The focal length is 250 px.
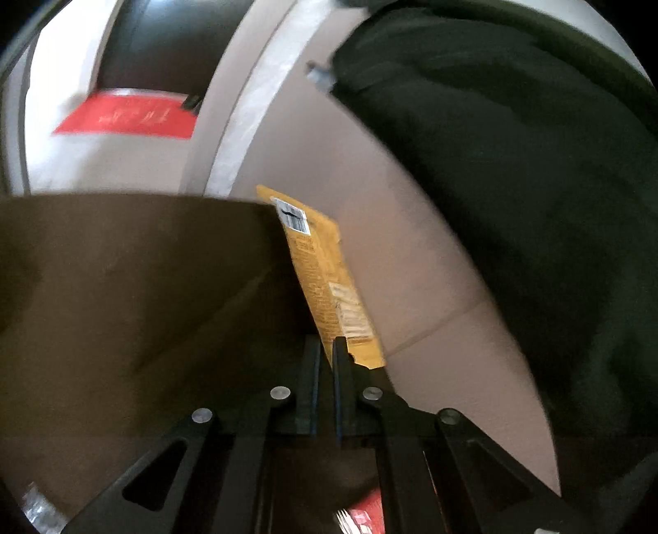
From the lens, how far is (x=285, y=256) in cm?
19.8

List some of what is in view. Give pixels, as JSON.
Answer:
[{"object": "yellow packet", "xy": [325, 279]}]

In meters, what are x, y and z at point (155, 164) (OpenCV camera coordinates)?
(-0.746, -0.501, 0.839)

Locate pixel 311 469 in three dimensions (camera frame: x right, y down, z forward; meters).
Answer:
(-0.009, 0.104, 0.110)

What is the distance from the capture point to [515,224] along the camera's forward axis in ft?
0.33

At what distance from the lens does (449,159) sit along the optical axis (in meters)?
0.13

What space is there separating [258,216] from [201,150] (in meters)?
0.38

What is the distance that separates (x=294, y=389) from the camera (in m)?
0.09

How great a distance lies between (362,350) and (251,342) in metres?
0.08

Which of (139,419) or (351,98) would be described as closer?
(139,419)

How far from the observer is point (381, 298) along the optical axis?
0.20 meters

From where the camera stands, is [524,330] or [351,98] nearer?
[524,330]

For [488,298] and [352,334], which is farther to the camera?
[352,334]

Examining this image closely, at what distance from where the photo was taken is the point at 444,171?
136mm

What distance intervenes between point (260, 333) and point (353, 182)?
0.16 meters

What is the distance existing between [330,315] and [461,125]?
151 mm

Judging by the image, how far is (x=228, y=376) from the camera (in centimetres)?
12.2

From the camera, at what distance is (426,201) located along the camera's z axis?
0.546 ft
